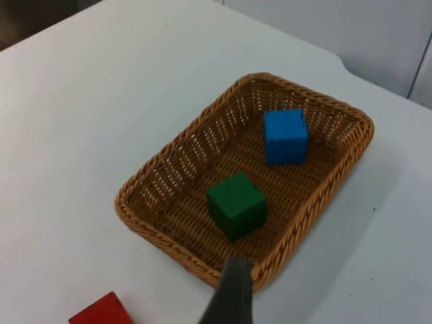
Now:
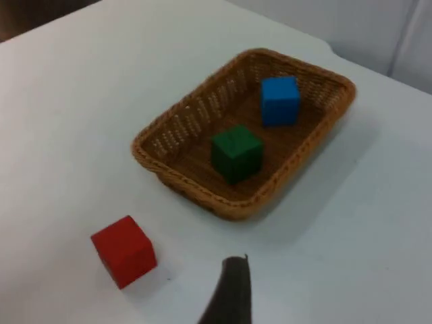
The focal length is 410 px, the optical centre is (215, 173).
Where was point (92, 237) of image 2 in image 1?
[70, 320]
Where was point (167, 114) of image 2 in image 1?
[157, 159]
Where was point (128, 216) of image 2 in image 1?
[112, 292]
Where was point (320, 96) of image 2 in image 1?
[332, 130]
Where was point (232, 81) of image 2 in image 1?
[231, 112]
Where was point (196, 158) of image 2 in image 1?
[192, 207]
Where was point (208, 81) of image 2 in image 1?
[204, 115]
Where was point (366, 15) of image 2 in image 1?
[384, 29]
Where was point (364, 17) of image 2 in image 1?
[381, 31]
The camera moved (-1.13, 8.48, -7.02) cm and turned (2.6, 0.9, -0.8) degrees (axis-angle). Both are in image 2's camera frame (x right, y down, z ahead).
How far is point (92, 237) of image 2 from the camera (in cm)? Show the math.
In image 1: (70, 320)
Lens distortion: small
Without the rotation = (70, 320) rotated by (-2.6, -0.9, 0.8) degrees = (58, 340)
Disparity in y = 340 - 237 = 103 px
Pixels from centre = 340 - 173 = 167 px
Depth = (focal length × move down - pixels from centre × move ahead) / disparity = (410 × 8.48 - 167 × (-7.02)) / 103 = (3476.8 - (-1172.34)) / 103 = 4649.14 / 103 = 45.1 cm
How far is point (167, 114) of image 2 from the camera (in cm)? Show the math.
In image 1: (157, 159)
Lens distortion: small
Without the rotation = (157, 159) rotated by (-2.6, -0.9, 0.8) degrees = (151, 177)
Disparity in y = 177 - 114 = 63 px
Pixels from centre = 177 - 173 = 4 px
Depth = (focal length × move down - pixels from centre × move ahead) / disparity = (410 × 8.48 - 4 × (-7.02)) / 63 = (3476.8 - (-28.08)) / 63 = 3504.88 / 63 = 55.6 cm
